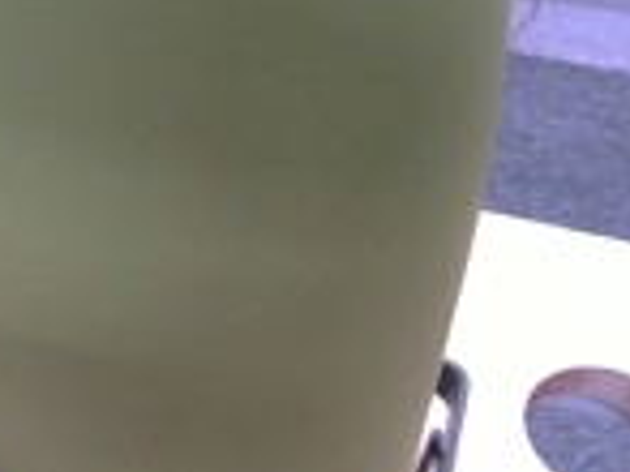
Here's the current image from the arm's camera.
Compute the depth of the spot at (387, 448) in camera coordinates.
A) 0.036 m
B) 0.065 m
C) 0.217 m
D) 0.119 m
D
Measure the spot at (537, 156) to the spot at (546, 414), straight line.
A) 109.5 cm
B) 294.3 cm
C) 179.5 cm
A
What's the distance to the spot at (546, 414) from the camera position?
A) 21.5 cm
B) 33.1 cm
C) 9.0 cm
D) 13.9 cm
B
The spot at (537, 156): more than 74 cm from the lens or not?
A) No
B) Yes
B
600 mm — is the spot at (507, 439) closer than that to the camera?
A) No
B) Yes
B
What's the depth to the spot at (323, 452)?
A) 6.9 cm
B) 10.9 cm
B
